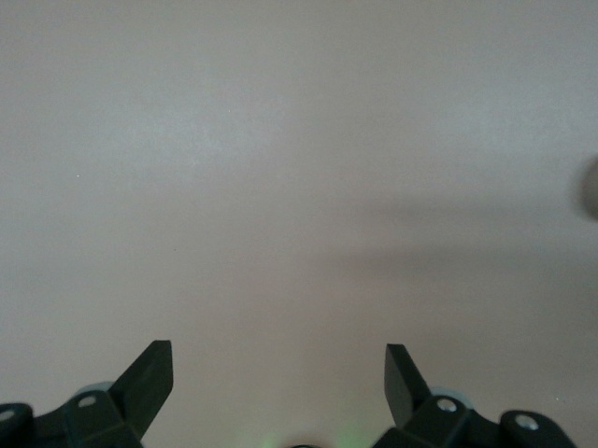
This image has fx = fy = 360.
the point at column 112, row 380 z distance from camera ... 0.679 m
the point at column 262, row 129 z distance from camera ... 0.603 m
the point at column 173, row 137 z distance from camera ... 0.607 m
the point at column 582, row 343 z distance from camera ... 0.650 m
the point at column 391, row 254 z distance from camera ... 0.632 m
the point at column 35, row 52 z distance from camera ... 0.589 m
